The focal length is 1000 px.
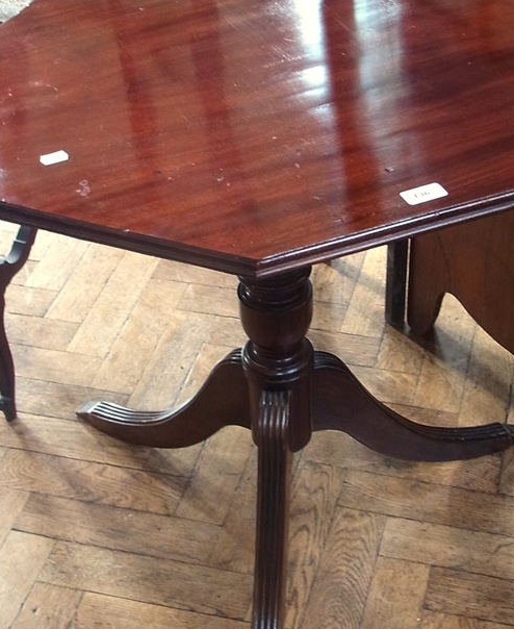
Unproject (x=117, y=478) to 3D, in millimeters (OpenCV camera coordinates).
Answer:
(-271, 317, 1934)

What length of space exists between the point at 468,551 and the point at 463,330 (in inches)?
24.1

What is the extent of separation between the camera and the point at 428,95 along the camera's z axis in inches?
48.8

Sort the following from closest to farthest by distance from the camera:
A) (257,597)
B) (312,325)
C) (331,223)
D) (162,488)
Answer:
1. (331,223)
2. (257,597)
3. (162,488)
4. (312,325)

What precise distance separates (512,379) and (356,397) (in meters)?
0.52

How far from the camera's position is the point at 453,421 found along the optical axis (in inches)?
78.8

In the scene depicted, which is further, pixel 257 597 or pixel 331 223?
pixel 257 597

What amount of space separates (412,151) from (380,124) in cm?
7

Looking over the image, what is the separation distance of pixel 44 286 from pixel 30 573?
0.84 metres

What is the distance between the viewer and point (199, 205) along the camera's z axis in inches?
42.7

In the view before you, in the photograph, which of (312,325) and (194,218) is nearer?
(194,218)

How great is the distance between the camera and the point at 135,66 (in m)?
1.35

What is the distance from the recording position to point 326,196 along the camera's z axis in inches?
42.6

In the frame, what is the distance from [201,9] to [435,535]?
982 millimetres

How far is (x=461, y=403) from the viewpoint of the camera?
2042mm

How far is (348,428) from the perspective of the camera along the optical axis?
5.82 ft

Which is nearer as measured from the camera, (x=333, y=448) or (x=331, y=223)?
(x=331, y=223)

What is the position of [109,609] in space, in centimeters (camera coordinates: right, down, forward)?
(-25, 50, 170)

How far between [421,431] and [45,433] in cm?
76

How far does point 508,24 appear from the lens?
1363 millimetres

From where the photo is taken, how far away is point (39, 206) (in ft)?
3.59

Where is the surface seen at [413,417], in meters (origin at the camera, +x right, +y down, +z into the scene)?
(0.32, 0.21, 2.02)

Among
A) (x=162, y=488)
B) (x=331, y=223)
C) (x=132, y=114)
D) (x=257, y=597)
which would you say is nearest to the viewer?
(x=331, y=223)
